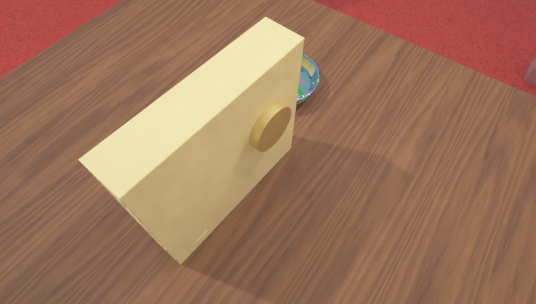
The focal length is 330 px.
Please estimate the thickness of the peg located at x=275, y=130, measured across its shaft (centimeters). 4
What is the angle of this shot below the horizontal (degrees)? 59
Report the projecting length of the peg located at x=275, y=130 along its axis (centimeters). 1
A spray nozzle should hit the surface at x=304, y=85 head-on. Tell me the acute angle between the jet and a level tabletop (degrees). 90
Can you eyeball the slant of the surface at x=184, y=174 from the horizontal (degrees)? 90
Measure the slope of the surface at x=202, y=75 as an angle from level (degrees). 0
